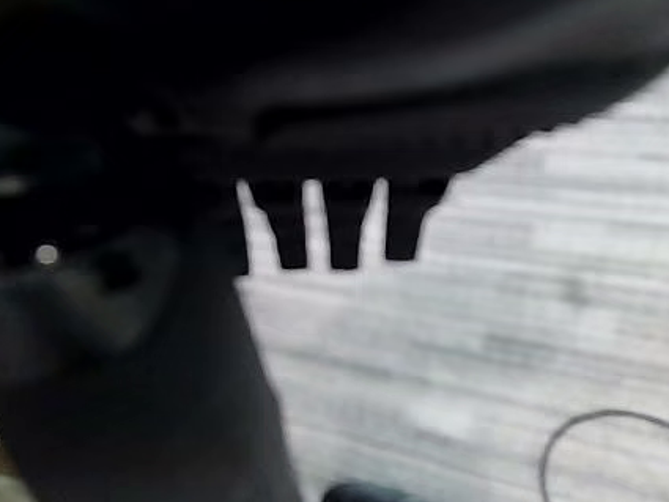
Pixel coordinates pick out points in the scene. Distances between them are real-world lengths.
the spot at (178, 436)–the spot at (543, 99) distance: 75 millimeters
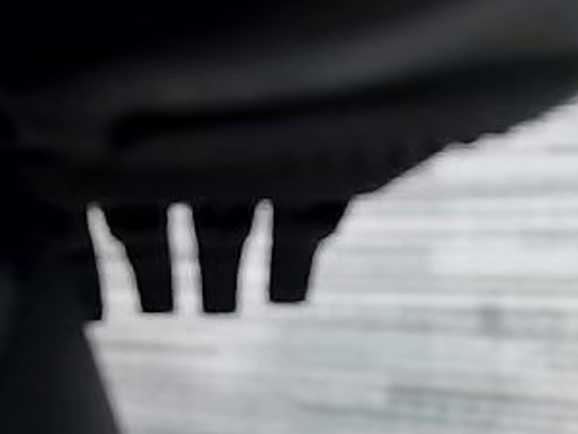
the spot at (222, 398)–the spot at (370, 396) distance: 154 millimeters
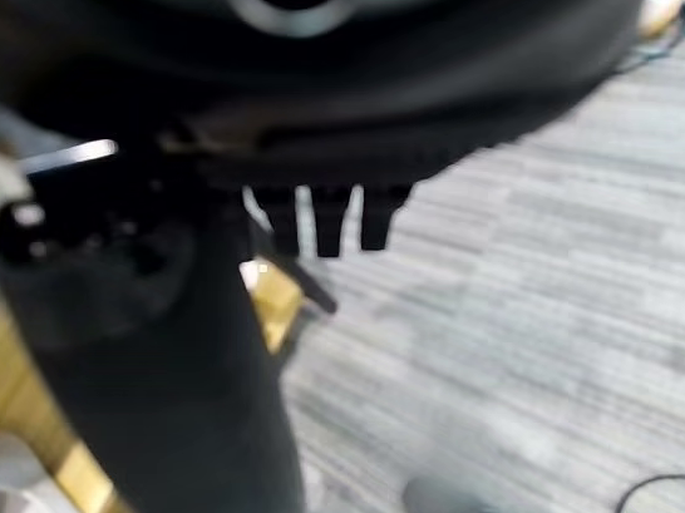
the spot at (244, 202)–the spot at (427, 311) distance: 576 millimeters
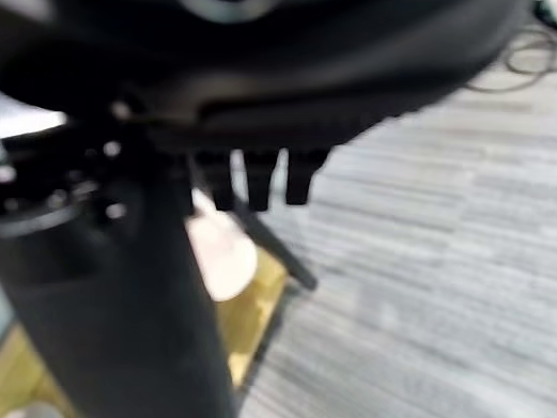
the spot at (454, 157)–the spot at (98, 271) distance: 700 millimeters
